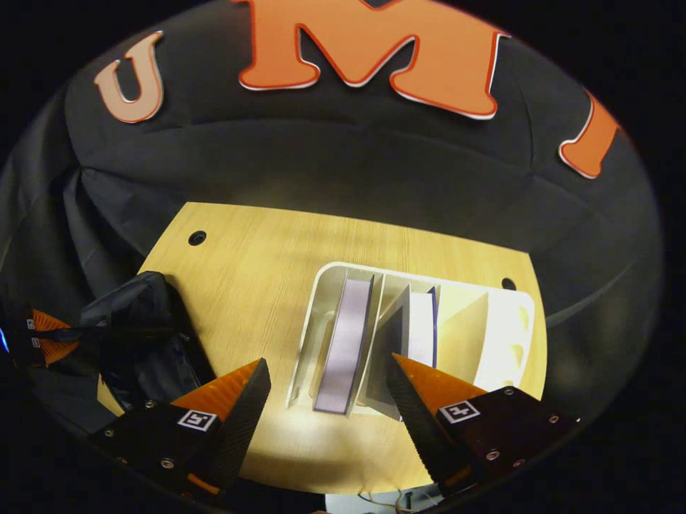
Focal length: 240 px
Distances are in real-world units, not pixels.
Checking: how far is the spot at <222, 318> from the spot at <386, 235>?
44.4 centimetres
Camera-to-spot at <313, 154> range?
38.9 centimetres
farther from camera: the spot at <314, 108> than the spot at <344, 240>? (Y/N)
N
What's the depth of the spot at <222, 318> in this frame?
41.7 centimetres
